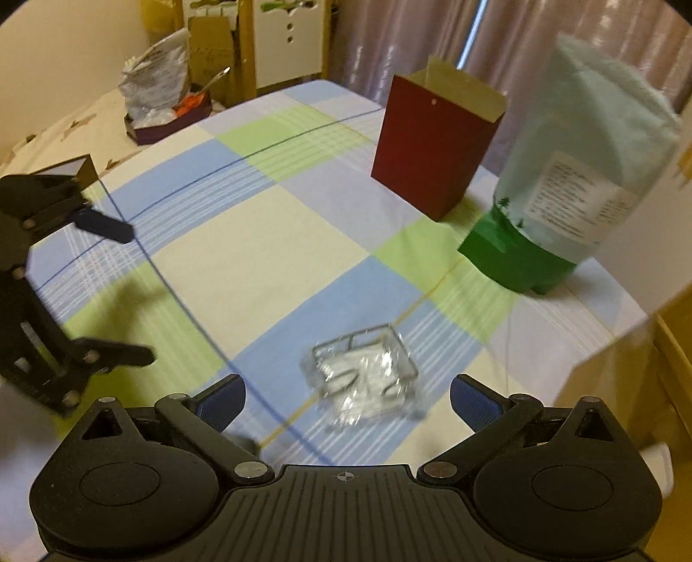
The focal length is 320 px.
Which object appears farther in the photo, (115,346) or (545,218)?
(545,218)

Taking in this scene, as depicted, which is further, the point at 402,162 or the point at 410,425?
the point at 402,162

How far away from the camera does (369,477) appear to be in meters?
0.057

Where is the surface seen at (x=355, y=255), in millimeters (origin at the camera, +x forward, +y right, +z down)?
(319, 15, -47)

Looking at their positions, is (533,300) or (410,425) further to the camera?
(533,300)

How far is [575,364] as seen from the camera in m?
0.293

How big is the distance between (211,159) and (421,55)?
4.086 ft

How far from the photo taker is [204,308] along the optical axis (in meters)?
0.267

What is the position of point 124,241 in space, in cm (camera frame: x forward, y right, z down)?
(19.5, -15.6, -4.5)

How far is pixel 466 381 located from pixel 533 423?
0.135 feet

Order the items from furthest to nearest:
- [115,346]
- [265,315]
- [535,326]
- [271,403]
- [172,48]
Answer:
1. [172,48]
2. [535,326]
3. [265,315]
4. [271,403]
5. [115,346]

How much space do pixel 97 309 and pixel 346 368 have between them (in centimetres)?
24.1

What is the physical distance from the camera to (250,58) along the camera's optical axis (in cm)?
80.9

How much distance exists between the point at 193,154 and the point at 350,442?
1.290ft

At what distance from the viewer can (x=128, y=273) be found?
0.893ft

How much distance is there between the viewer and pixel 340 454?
22.3cm

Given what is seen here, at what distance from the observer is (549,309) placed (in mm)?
326

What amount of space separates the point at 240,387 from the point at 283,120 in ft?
1.475

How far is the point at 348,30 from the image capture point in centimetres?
116.7

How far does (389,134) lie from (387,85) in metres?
1.298

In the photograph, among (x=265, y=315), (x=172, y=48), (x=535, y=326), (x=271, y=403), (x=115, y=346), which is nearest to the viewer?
(x=115, y=346)

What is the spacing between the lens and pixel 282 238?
1.040ft

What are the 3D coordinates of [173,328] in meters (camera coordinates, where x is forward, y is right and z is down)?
(0.253, -0.143, 0.021)
